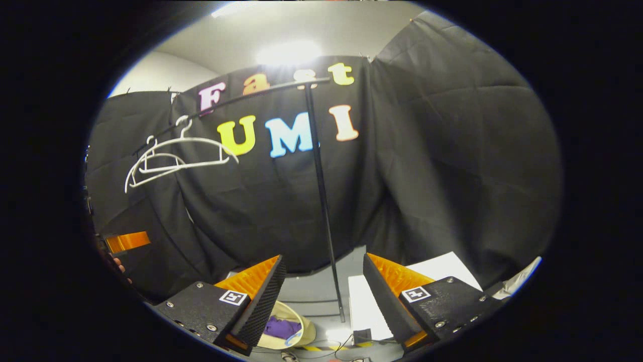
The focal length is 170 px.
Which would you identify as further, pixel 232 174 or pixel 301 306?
pixel 232 174

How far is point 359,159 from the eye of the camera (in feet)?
3.823

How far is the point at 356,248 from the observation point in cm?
141.8

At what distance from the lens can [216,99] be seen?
3.246 feet

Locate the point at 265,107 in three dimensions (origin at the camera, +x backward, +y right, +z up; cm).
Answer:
(-106.0, -43.6, 68.1)

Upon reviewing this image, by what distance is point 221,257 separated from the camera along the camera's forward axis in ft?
3.616

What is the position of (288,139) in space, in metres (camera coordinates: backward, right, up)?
(-1.107, -0.249, 0.379)

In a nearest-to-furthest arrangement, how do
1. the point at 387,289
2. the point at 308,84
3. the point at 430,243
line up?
the point at 387,289, the point at 308,84, the point at 430,243

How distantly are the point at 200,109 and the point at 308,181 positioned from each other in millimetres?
1256

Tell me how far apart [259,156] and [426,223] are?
1170 millimetres

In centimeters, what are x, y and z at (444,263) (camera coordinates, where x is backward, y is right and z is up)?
(-48.2, 54.4, -39.4)

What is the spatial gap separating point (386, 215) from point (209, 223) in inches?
58.63

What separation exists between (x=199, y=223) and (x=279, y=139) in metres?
1.053

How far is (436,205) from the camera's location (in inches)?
24.24

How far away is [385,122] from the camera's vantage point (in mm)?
969

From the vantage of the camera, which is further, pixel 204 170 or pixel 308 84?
pixel 204 170

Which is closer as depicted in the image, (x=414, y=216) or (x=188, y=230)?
(x=414, y=216)

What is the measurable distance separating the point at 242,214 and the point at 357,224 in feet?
3.161

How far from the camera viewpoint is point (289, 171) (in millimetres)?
1133

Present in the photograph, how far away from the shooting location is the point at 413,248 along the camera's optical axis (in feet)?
2.474

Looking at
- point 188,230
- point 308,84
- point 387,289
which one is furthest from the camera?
point 188,230

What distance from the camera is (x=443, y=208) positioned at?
1.886 feet

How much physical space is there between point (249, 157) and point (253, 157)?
0.098ft
